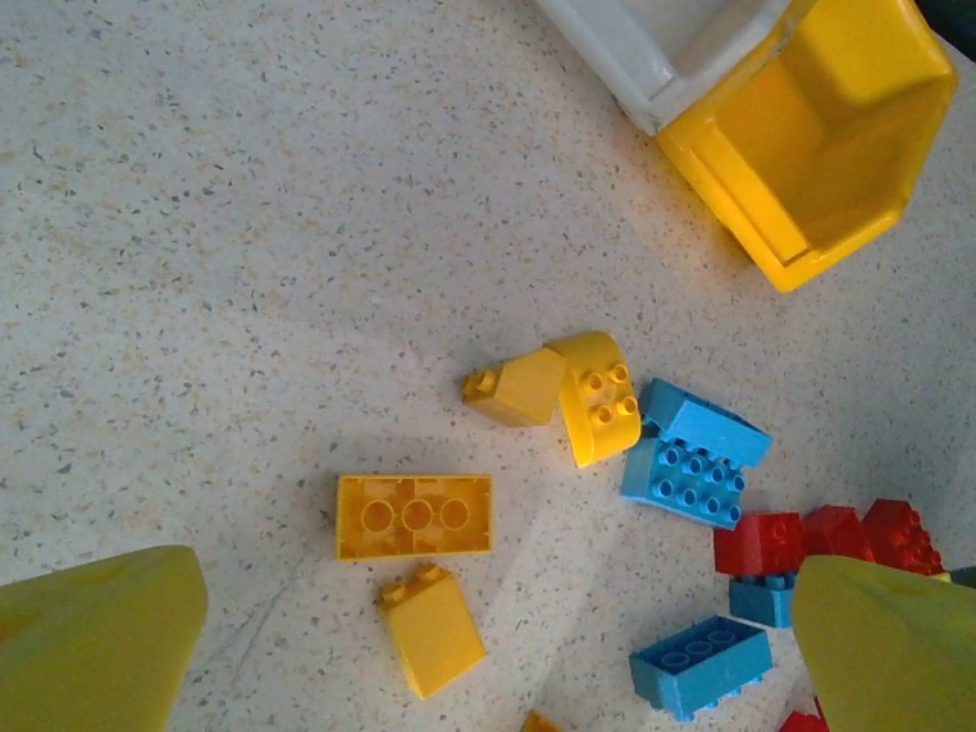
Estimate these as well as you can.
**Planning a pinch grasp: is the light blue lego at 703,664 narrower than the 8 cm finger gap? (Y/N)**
Y

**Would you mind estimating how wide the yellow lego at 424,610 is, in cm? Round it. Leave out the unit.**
3

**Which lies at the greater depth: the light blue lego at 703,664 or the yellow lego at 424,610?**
light blue lego

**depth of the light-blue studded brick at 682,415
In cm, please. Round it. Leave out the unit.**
29

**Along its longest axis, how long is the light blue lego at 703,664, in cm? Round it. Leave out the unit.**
7

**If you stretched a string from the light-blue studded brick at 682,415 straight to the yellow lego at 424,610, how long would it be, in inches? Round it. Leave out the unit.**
6

